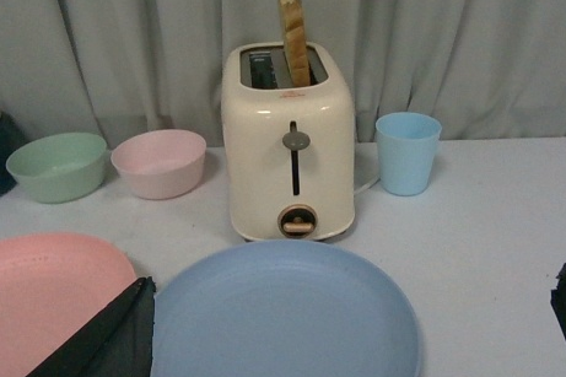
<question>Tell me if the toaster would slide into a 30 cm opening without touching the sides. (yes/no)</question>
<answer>yes</answer>
